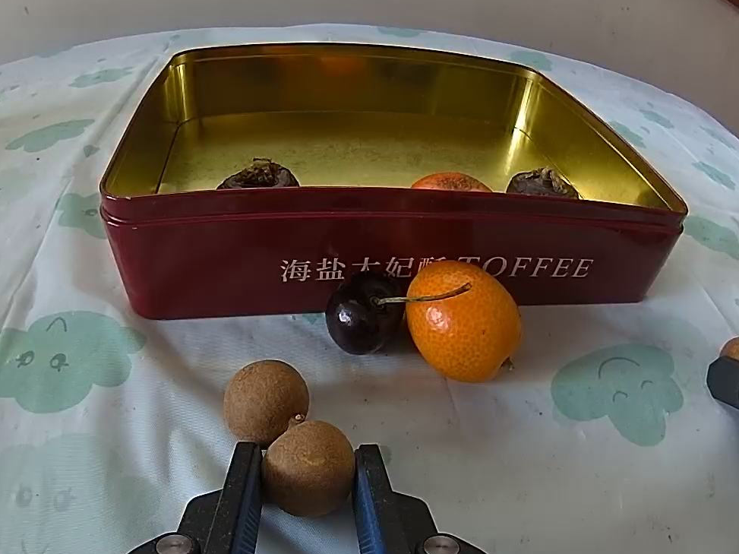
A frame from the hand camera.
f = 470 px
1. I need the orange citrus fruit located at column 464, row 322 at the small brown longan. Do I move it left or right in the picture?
Left.
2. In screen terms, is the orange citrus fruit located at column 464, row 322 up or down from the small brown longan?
Up.
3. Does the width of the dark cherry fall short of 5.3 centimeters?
Yes.
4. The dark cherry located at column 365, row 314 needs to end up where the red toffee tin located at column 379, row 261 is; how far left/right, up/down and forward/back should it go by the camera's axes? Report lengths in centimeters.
Right 0.6 centimeters, up 1.8 centimeters, forward 1.1 centimeters.
